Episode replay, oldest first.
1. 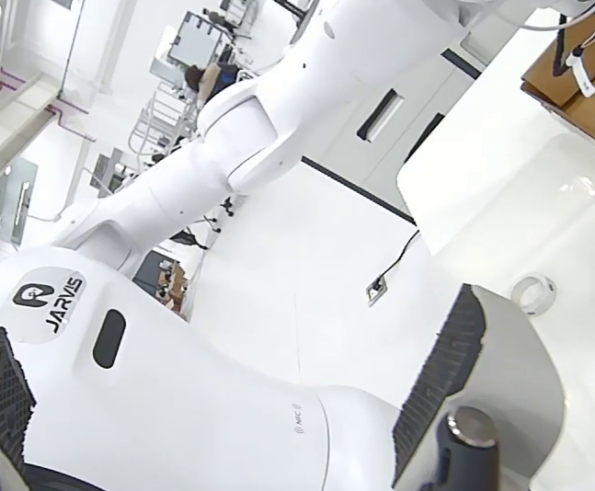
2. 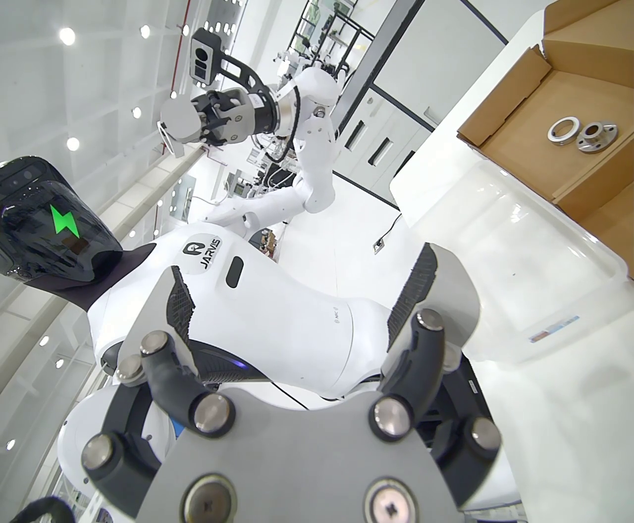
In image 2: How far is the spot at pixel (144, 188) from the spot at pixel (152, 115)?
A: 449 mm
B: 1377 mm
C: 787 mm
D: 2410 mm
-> B
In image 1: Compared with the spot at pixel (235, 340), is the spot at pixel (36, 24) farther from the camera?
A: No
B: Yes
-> B
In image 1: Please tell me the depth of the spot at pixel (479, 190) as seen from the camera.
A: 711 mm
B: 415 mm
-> A
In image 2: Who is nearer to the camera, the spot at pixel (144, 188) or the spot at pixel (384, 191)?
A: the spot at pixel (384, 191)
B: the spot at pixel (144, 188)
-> A
